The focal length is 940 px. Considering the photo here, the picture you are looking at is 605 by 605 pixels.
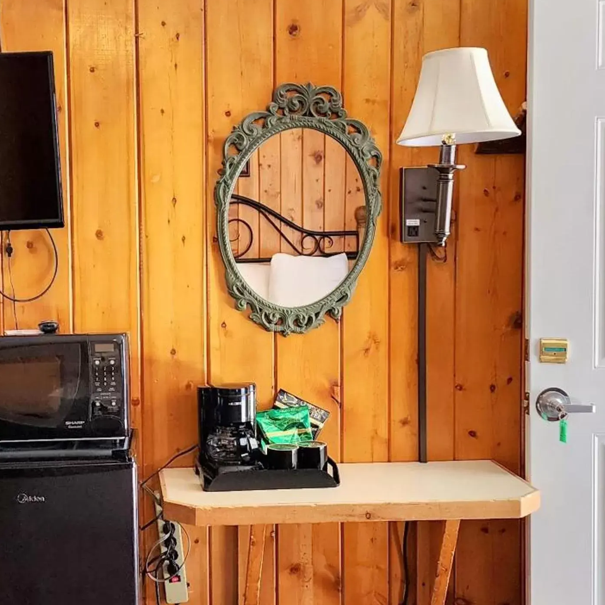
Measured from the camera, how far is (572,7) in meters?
2.53

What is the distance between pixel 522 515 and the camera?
236 cm

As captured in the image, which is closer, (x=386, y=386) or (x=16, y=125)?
(x=16, y=125)

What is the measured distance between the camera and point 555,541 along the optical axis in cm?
260

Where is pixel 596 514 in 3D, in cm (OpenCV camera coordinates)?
(77, 56, 261)

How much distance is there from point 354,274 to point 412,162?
1.17ft

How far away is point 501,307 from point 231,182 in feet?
2.76

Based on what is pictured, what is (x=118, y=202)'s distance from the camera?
2531 mm

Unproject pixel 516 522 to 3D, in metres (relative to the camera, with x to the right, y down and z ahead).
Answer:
(0.60, 0.63, 2.79)

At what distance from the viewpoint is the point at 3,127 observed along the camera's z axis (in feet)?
7.46

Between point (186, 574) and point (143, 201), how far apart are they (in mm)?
1060

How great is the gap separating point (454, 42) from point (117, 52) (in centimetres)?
93

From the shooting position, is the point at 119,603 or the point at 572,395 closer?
the point at 119,603

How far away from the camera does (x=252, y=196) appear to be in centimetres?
257

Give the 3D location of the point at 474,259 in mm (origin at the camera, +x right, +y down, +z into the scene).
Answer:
(475, -121, 2714)

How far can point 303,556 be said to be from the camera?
2.69m

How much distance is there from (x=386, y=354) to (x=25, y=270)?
1031mm

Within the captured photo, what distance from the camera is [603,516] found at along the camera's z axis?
261cm

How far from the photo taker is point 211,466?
2367 millimetres

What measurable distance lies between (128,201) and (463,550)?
1373 mm
